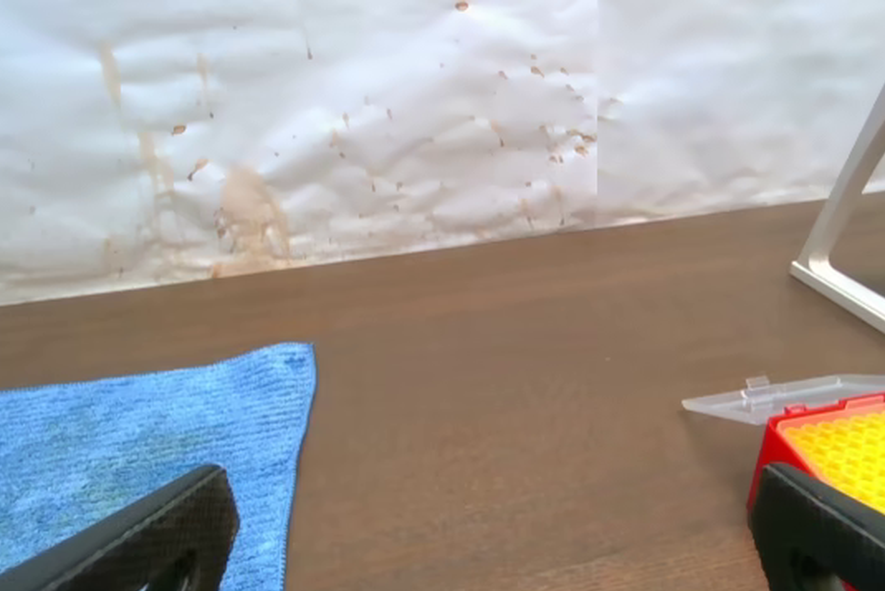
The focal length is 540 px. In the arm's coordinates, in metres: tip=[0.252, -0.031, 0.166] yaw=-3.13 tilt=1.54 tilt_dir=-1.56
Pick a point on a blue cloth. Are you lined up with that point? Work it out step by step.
Blue cloth: at (73, 447)
Where the gripper would land if lowered vertically: below the image
Error right in the image: about -0.293 m
Error up in the image: about 0.182 m
Image right, in the arm's axes = (cos(yaw), sin(yaw)) = (cos(-3.13), sin(-3.13)) = (-1.000, -0.012)
Image up, in the arm's axes = (-sin(yaw), cos(yaw)) = (0.012, -1.000)
Move = error right * image right + error up * image up = -0.293 * (-1.000, -0.012) + 0.182 * (0.012, -1.000) = (0.295, -0.178) m
Target = tip + move = (0.252, -0.031) + (0.295, -0.178) = (0.547, -0.209) m
Distance to move = sqrt(0.295^2 + (-0.178)^2) = 0.345 m
Lined up (within 0.02 m)? 0.345 >= 0.02, so no
